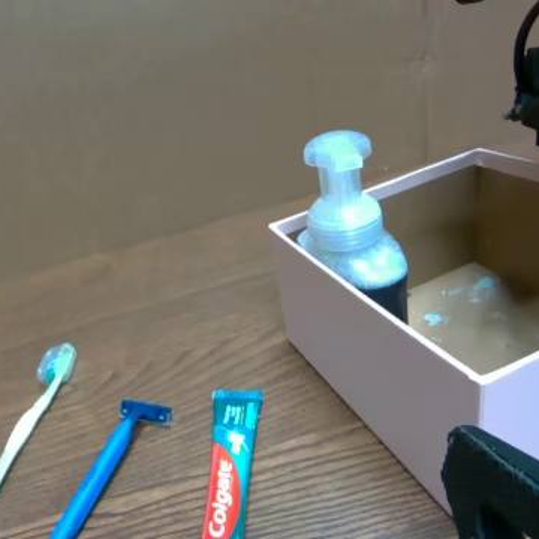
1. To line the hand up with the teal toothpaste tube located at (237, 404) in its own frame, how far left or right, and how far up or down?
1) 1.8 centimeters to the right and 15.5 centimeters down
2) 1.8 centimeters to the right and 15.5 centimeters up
1) 1.8 centimeters to the right and 15.5 centimeters down
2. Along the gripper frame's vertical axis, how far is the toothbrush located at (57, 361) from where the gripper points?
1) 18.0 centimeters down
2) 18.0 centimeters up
1) 18.0 centimeters down
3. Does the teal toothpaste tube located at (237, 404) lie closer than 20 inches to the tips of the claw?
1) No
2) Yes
2) Yes
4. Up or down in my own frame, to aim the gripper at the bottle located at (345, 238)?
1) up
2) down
2) down
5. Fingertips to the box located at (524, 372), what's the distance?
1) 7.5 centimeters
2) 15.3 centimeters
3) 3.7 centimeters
2) 15.3 centimeters
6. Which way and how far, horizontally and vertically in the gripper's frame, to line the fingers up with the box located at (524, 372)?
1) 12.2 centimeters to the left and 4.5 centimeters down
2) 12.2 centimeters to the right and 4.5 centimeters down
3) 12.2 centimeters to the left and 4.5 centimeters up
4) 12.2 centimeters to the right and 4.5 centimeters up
2) 12.2 centimeters to the right and 4.5 centimeters down
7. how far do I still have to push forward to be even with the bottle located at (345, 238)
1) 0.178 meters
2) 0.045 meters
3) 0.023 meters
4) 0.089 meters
1) 0.178 meters
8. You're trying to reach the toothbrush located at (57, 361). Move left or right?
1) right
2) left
2) left
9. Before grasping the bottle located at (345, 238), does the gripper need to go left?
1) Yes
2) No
2) No
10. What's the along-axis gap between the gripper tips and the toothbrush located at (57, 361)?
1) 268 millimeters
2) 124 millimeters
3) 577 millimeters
1) 268 millimeters
